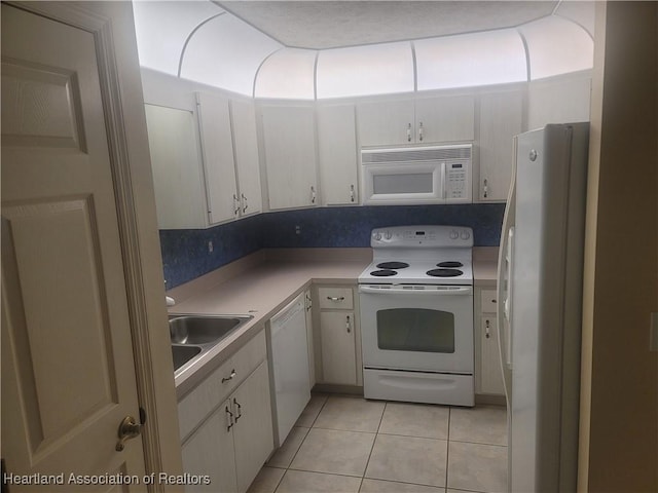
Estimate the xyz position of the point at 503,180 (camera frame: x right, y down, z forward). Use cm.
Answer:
(118, -45, 327)

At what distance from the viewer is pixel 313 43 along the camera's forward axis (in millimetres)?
3102

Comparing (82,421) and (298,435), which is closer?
(82,421)

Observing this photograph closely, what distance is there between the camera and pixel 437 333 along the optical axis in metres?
3.26

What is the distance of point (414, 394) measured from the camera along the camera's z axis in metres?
3.35

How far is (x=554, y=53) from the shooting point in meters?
3.00

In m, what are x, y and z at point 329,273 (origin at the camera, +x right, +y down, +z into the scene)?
(0.00, 0.20, 3.53)

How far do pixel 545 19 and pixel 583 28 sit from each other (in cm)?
22

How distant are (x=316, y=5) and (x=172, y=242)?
1514 mm

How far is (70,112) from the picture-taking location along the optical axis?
1158mm

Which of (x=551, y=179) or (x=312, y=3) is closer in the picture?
(x=551, y=179)

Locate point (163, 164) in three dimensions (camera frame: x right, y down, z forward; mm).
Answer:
(-872, -432, 2559)

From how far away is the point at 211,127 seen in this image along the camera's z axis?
105 inches

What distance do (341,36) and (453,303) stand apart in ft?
5.99

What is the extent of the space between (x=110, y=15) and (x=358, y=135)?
7.65ft

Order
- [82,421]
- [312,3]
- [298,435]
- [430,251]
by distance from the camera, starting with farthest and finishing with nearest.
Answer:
[430,251], [298,435], [312,3], [82,421]

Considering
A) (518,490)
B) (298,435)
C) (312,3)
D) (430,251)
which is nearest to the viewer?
(518,490)

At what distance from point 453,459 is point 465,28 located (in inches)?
99.6

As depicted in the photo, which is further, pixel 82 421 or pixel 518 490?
pixel 518 490

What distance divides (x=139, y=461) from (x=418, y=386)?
230 cm

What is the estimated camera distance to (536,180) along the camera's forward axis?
1.49 meters

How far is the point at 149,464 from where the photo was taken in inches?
56.2

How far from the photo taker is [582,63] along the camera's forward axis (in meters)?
2.85
